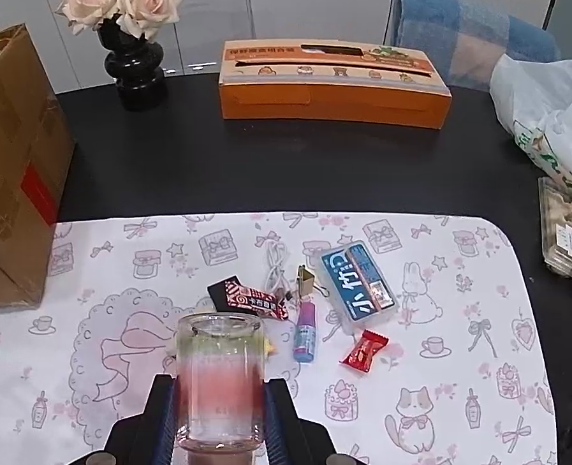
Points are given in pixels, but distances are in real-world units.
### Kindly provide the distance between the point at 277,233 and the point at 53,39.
134.6 cm

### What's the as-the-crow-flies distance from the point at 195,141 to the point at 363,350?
37.3 cm

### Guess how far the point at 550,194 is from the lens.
50.9 cm

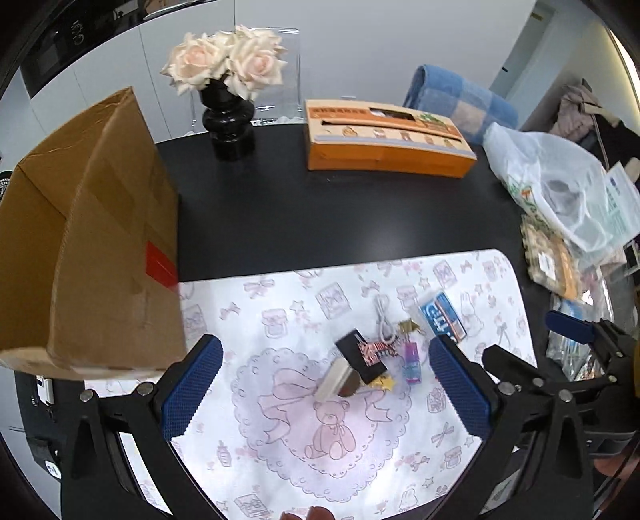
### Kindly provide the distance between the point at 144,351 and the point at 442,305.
34.8 cm

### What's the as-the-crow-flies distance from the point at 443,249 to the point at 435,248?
1.8 cm

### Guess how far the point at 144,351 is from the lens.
16.9 cm

